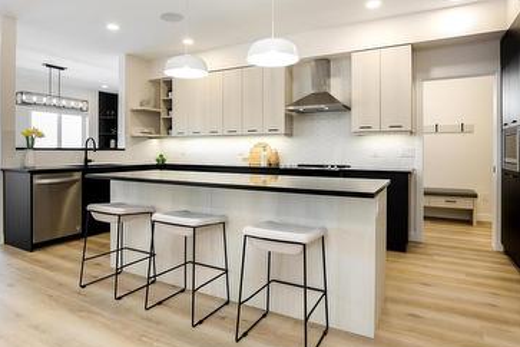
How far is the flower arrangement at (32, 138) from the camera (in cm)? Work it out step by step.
Edges: (21, 135), (44, 135)
True span ≈ 30.5 cm
Span in the image = 44 − 21 = 23 px
Focal length ≈ 330 px
Distance from the camera = focal length × true span ÷ span in the image = 330 × 30.5 ÷ 23 = 437.6 cm
